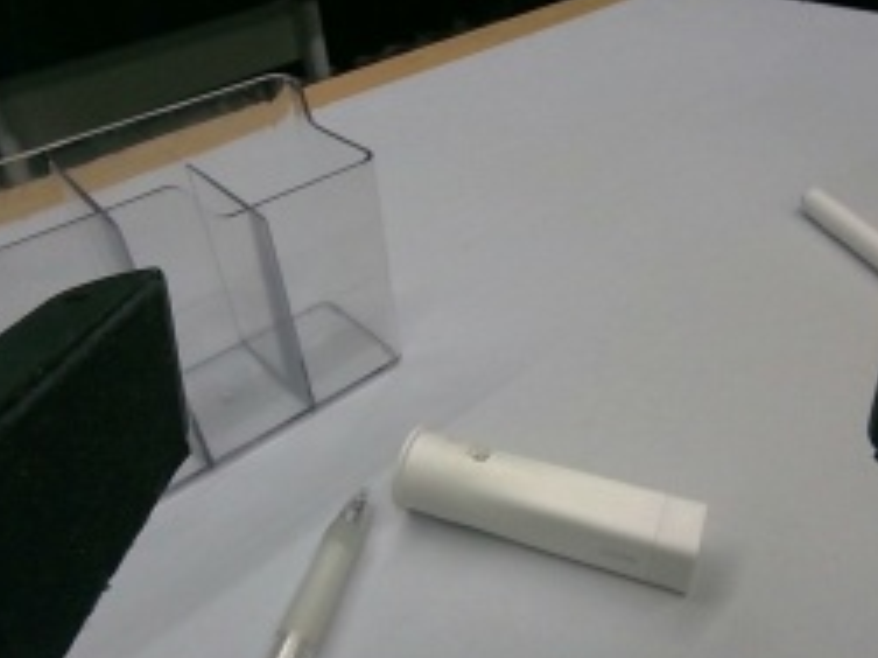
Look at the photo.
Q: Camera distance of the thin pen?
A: approx. 207mm
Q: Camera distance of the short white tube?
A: approx. 217mm
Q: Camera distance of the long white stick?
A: approx. 331mm
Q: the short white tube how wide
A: approx. 24mm
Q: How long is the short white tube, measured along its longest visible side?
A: approx. 90mm
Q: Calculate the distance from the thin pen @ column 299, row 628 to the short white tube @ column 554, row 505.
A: approx. 78mm
